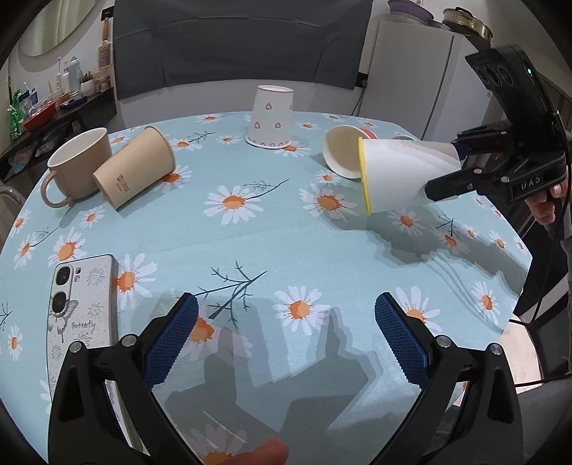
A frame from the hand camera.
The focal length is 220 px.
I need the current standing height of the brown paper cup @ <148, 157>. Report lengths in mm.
61 millimeters
